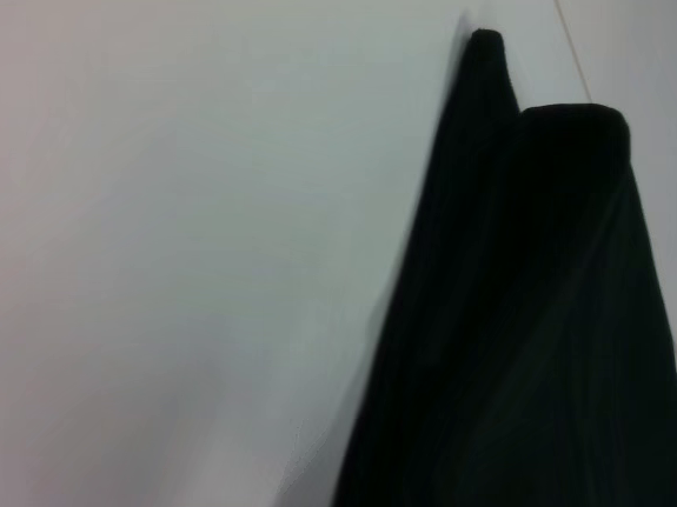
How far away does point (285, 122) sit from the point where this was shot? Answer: 19.2 centimeters
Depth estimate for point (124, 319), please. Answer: 14.6 centimeters
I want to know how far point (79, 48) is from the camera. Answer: 14.2 centimeters
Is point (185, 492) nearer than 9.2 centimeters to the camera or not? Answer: No
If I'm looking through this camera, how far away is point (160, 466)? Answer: 15.1 centimeters
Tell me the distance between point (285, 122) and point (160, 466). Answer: 9.3 centimeters
